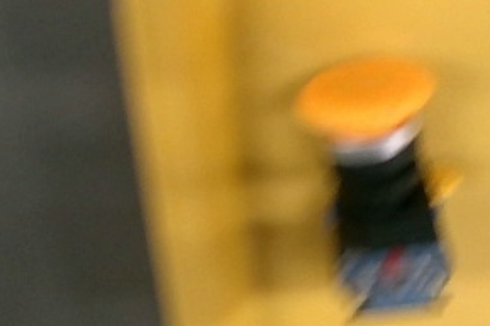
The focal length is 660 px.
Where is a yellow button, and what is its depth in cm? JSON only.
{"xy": [358, 99], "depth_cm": 19.0}
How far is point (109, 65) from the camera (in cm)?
22.1
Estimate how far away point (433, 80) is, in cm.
21.0
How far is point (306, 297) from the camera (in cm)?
24.8
